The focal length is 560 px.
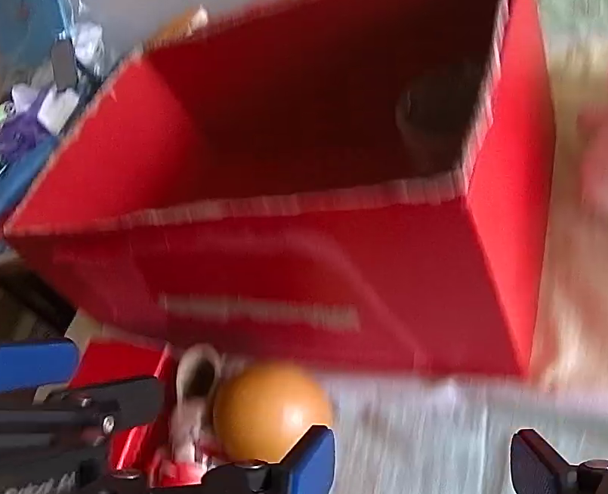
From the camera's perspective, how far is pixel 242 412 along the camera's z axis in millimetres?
251

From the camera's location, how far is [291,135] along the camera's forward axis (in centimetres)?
44.9

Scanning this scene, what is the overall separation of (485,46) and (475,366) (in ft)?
0.646

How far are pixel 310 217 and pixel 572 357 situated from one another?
5.80 inches

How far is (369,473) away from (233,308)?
0.345 feet

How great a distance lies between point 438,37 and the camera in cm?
32.8

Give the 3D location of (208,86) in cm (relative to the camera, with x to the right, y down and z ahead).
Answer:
(-8.0, -12.7, 43.3)

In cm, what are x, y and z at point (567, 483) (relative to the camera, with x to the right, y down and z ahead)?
(4.4, 4.0, 8.2)

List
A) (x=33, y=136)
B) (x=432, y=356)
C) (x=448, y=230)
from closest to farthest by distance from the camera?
(x=448, y=230) → (x=432, y=356) → (x=33, y=136)

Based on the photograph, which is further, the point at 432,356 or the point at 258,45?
the point at 258,45

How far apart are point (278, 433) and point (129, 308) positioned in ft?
0.439

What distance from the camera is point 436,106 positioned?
35.2 centimetres

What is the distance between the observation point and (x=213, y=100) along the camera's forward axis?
44.4 cm

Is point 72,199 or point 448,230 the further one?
point 72,199

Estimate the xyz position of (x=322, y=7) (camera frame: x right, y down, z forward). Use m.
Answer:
(0.006, -0.153, 0.339)

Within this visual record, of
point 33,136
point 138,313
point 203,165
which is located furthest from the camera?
point 33,136

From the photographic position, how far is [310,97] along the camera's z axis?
1.336ft

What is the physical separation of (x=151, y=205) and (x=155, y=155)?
0.131ft

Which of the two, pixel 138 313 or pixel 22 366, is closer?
pixel 22 366

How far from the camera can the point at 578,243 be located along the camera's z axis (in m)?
0.282

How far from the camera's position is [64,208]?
365 millimetres

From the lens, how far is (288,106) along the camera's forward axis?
42.3 centimetres

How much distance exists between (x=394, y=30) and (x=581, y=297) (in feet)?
0.653
